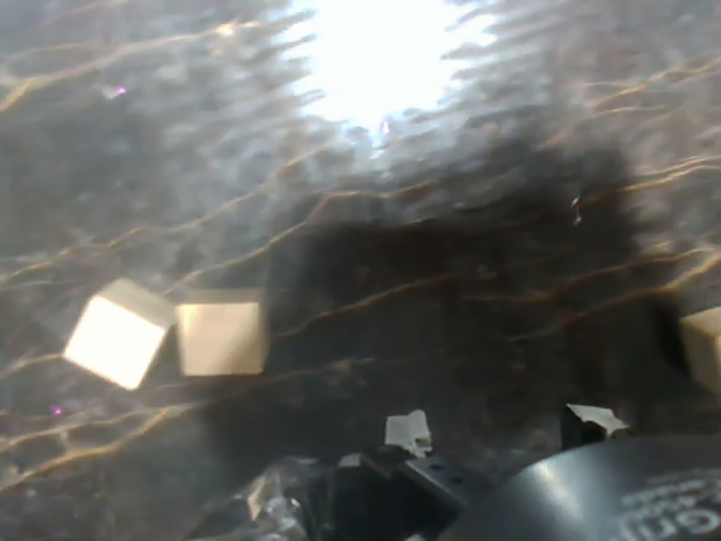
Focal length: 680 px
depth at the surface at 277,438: 0.308 meters
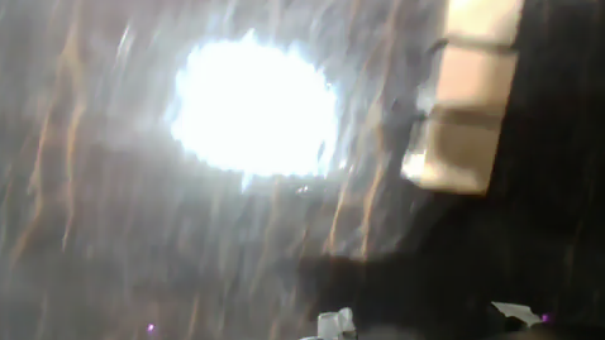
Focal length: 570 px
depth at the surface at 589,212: 0.271 meters
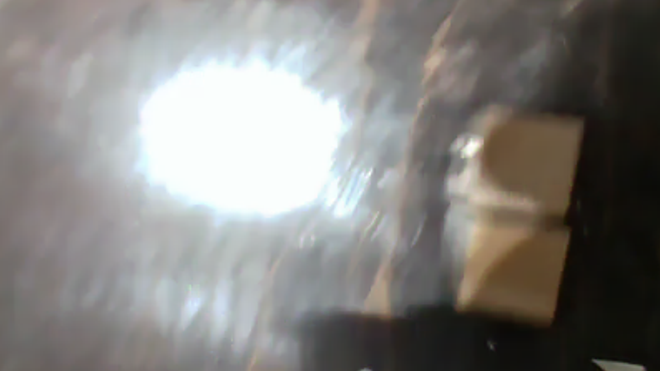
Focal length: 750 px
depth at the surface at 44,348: 0.266 meters
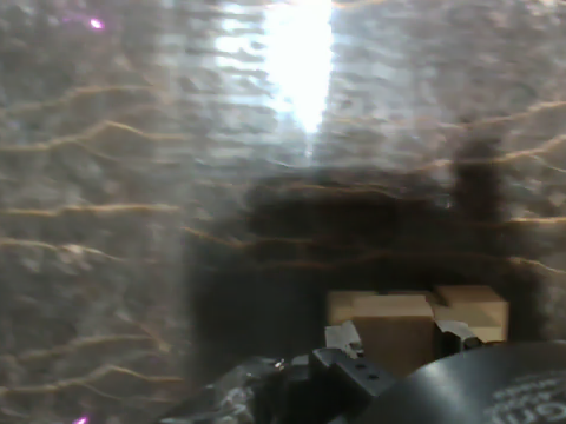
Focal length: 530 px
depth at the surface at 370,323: 0.183 meters
